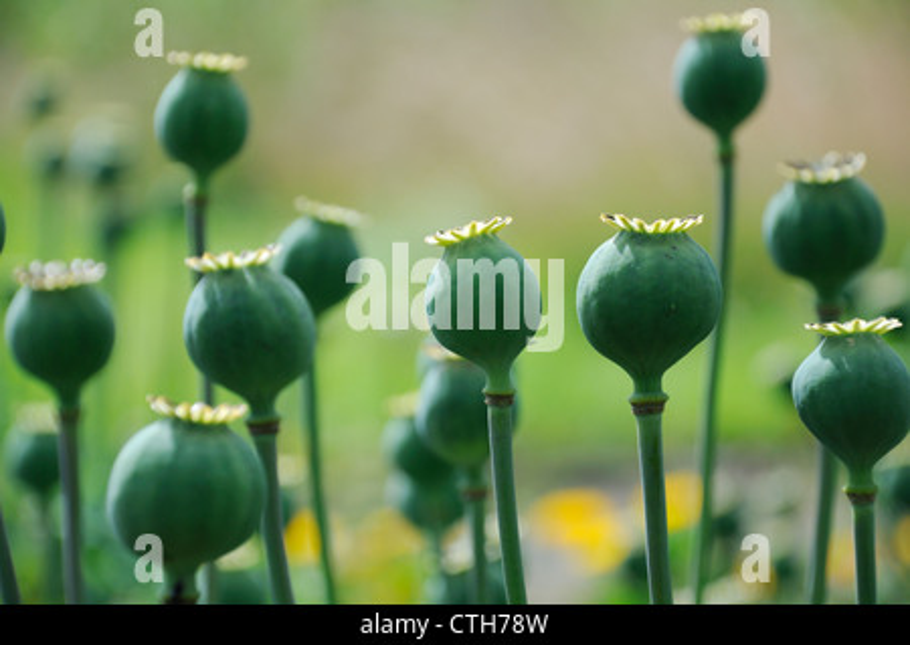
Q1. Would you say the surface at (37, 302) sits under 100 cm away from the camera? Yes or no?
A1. yes

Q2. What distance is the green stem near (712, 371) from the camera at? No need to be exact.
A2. 77 cm

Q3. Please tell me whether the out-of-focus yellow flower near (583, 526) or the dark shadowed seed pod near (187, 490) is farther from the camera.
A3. the out-of-focus yellow flower

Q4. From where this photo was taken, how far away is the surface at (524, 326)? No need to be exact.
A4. 62 cm

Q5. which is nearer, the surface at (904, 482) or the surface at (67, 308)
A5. the surface at (67, 308)

